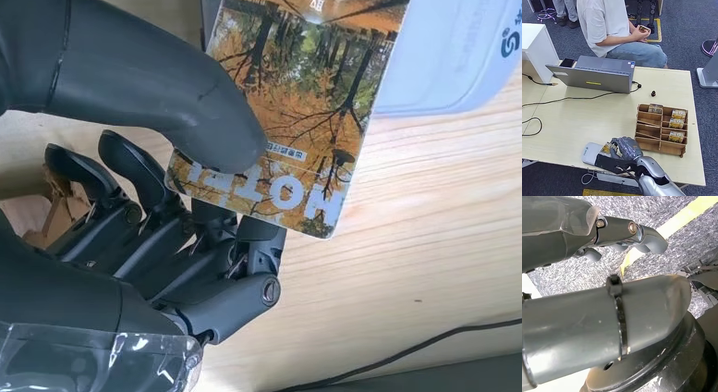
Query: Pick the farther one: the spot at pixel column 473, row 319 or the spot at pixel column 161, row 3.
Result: spot at pixel column 473, row 319
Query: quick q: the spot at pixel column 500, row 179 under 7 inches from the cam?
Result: no
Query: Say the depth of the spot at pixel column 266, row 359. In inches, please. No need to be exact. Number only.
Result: 14
